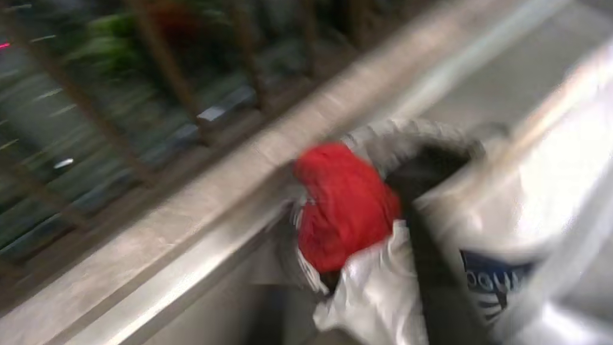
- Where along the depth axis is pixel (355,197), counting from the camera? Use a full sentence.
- From the lens, pixel (355,197) is about 607 millimeters away.
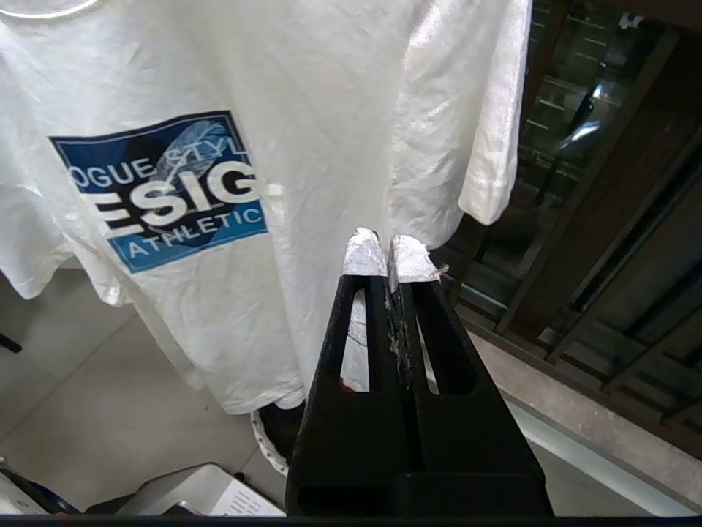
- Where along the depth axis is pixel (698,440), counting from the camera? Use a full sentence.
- From the lens, pixel (698,440) is about 938 millimeters away.
